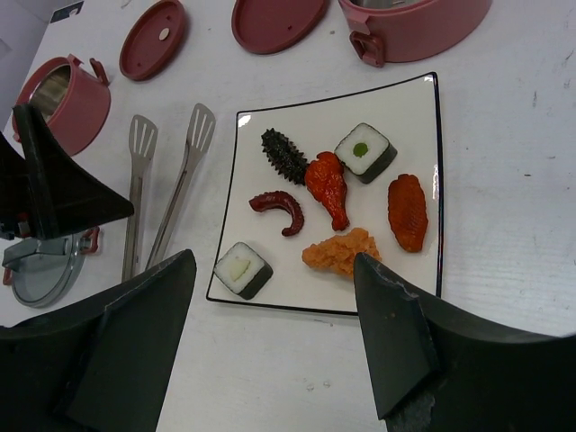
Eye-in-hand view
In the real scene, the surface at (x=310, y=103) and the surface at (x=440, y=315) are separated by 13.6 inches, point to point.
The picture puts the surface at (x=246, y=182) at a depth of 15.7 inches.
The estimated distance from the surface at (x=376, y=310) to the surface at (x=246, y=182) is 11.9 inches.
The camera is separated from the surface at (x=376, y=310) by 4.5 inches.
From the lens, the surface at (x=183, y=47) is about 21.0 inches away.
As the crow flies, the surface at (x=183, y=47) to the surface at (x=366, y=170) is 15.4 inches.
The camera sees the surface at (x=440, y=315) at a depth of 3.3 inches.
